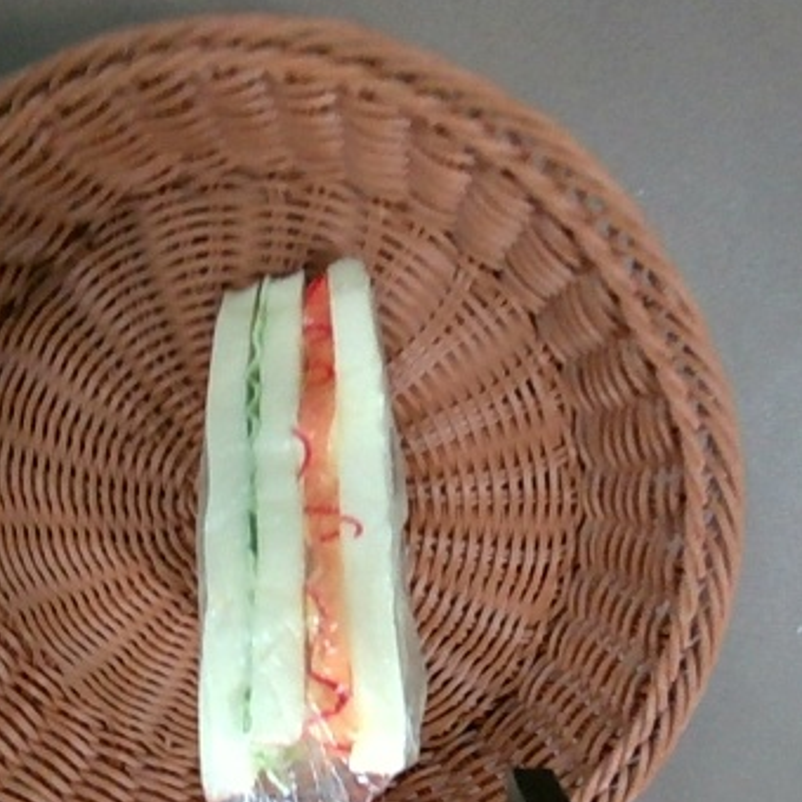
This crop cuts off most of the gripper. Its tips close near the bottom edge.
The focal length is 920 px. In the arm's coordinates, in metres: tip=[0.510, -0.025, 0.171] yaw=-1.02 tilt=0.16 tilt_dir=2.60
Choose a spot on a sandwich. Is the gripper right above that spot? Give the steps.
Sandwich: pixel (310, 548)
Where the gripper would land: (310, 614)
Offset right in the image ~ -0.001 m
Offset up in the image ~ 0.016 m
Image right, in the arm's axes = (cos(yaw), sin(yaw)) = (cos(-1.02), sin(-1.02)) = (0.523, -0.852)
Image up, in the arm's axes = (-sin(yaw), cos(yaw)) = (0.852, 0.523)
Move = offset right * image right + offset up * image up = -0.001 * (0.523, -0.852) + 0.016 * (0.852, 0.523) = (0.013, 0.009) m
Goal = tip + move = (0.510, -0.025) + (0.013, 0.009) = (0.523, -0.016) m
Distance to move = sqrt(0.013**2 + 0.009**2) = 0.016 m
Lined up (within 0.02 m)? 0.016 < 0.02, so yes
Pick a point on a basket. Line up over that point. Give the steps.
Basket: pixel (1, 503)
Where the gripper would land: (310, 614)
Offset right in the image ~ -0.124 m
Offset up in the image ~ 0.006 m
Image right, in the arm's axes = (cos(yaw), sin(yaw)) = (cos(-1.02), sin(-1.02)) = (0.523, -0.852)
Image up, in the arm's axes = (-sin(yaw), cos(yaw)) = (0.852, 0.523)
Move = offset right * image right + offset up * image up = -0.124 * (0.523, -0.852) + 0.006 * (0.852, 0.523) = (-0.060, 0.109) m
Goal = tip + move = (0.510, -0.025) + (-0.060, 0.109) = (0.450, 0.084) m
Distance to move = sqrt((-0.060)**2 + 0.109**2) = 0.124 m
Lined up to begin with (within 0.02 m)? 0.124 >= 0.02, so no
